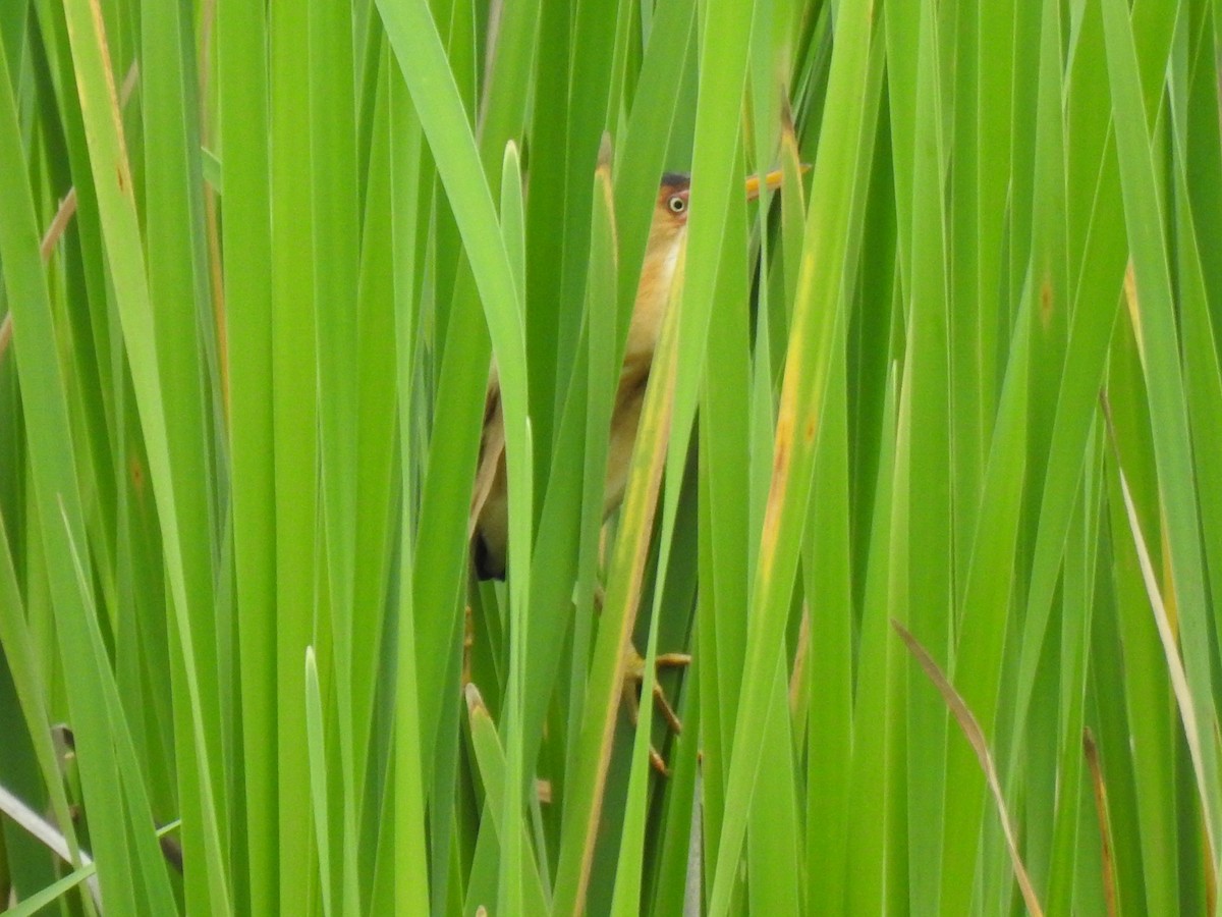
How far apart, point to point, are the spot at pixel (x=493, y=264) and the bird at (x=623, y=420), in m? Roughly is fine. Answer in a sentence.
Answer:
The direct distance between the spot at pixel (x=493, y=264) and the bird at (x=623, y=420) works out to 0.47 meters.
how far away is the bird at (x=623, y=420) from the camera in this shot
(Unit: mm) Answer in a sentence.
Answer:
The range from the camera to the bird at (x=623, y=420) is 1009 millimeters.
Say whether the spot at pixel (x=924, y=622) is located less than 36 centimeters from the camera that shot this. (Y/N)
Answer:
N
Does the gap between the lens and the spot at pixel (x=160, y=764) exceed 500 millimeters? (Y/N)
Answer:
Y
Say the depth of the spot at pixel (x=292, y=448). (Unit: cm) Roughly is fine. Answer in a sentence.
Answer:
The spot at pixel (x=292, y=448) appears at a camera distance of 59 centimeters.
